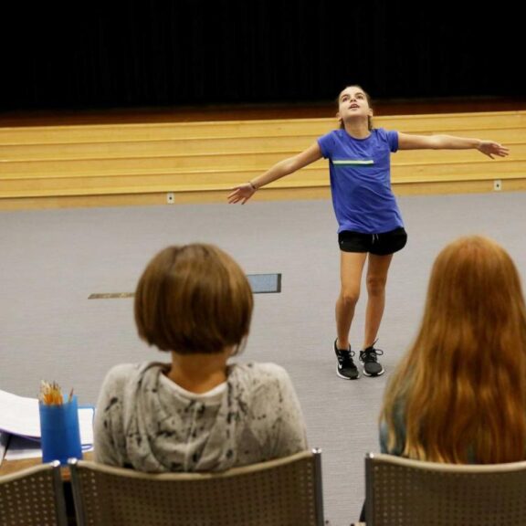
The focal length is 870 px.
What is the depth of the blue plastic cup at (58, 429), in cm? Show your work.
Endpoints: (57, 404), (63, 464)
Actual span: about 13.0 cm
Apparent span = sqrt((63 - 57)^2 + (464 - 404)^2) = 60 px
Distance = focal length * actual span / apparent span = 870 * 13.0 / 60 = 188.5 cm
